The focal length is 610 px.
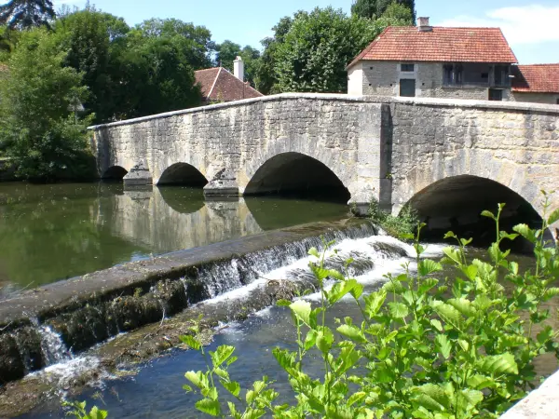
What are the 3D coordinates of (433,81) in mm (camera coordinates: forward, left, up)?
(27734, -7048, 5855)

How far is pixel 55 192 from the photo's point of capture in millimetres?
16234

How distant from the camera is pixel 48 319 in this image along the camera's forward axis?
5.91 m

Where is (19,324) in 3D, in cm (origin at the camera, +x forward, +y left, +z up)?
(569, 244, -108)

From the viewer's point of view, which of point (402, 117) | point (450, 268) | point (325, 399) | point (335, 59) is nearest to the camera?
point (325, 399)

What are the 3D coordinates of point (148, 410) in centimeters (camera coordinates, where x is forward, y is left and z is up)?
(483, 104, -160)

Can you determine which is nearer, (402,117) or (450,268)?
(450,268)

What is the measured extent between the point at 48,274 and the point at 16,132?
438 inches

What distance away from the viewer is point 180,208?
13508mm

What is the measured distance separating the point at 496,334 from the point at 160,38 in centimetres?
2819

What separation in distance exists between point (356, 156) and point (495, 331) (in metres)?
9.08

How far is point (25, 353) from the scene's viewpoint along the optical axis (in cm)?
559

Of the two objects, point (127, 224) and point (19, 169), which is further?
point (19, 169)

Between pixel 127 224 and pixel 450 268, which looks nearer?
pixel 450 268

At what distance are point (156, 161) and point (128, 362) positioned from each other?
11.6 metres

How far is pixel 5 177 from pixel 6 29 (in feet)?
48.8

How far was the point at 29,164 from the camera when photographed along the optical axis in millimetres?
17828

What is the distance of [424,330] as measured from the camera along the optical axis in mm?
2662

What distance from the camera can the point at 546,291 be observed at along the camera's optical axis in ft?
9.18

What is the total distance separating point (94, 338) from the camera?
6148 millimetres

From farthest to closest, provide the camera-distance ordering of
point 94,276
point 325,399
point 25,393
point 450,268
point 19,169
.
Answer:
1. point 19,169
2. point 450,268
3. point 94,276
4. point 25,393
5. point 325,399

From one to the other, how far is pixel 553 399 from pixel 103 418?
150 centimetres

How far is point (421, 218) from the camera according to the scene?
1147 cm
